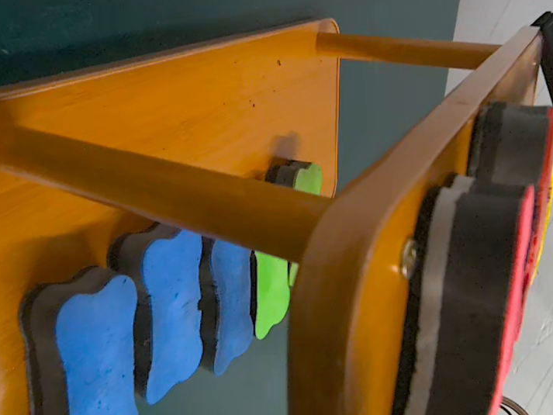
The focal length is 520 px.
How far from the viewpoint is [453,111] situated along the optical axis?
14.6cm

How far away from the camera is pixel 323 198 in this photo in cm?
10.9

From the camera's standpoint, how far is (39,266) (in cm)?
19.2

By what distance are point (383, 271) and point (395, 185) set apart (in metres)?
0.018

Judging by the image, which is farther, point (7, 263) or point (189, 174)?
point (7, 263)

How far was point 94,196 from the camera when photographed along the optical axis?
13.8 centimetres

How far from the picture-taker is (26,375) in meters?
0.196

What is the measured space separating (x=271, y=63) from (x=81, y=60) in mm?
130

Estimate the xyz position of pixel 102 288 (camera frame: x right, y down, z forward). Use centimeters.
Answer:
(-6.4, 2.7, 19.4)

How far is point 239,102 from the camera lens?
282 mm

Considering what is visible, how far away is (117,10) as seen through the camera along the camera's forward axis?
208mm

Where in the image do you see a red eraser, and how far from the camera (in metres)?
[511,295], 0.099 metres

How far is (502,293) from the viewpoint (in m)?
0.099

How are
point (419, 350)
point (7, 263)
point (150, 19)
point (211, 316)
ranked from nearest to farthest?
point (419, 350)
point (7, 263)
point (150, 19)
point (211, 316)

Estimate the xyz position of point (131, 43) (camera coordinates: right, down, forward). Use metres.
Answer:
(-0.061, -0.065, 0.219)

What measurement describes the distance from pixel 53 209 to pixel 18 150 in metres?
0.045

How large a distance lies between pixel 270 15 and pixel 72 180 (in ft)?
0.651

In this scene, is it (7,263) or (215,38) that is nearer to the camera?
(7,263)
